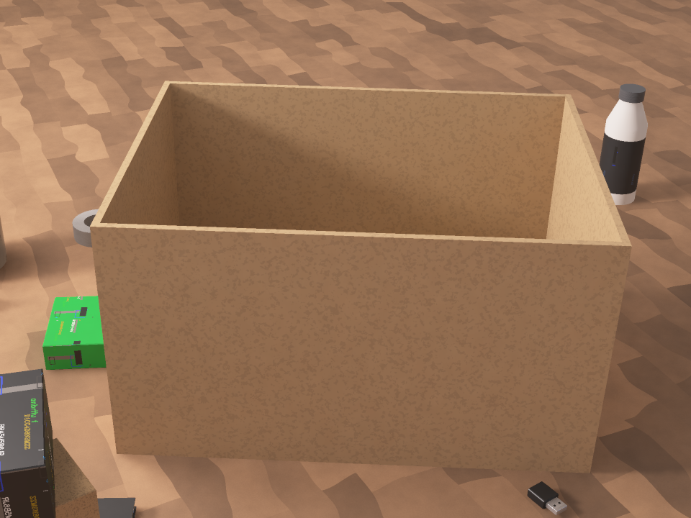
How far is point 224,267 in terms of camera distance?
2.580ft

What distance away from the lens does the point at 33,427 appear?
0.661 m

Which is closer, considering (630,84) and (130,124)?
(630,84)

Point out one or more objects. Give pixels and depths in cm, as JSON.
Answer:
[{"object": "plug", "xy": [546, 498], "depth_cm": 83.6}]

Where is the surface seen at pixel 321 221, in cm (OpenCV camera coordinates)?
(-2.5, -3.9, 109.8)

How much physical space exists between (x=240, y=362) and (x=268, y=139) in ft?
0.987

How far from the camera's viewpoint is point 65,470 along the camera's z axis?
71.0 cm

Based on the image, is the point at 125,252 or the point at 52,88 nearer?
the point at 125,252

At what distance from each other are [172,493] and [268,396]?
111 millimetres

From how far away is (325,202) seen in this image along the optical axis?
42.77 inches

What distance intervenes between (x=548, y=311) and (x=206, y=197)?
431 mm

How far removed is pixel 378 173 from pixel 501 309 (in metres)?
0.311

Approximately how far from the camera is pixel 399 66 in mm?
1713

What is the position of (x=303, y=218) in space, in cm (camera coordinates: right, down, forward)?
(-4.4, -4.3, 109.7)

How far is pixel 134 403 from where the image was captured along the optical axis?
33.70 inches

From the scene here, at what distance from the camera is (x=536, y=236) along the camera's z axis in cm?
109.8

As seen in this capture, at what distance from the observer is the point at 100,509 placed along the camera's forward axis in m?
0.814

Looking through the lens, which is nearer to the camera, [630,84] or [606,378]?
[606,378]
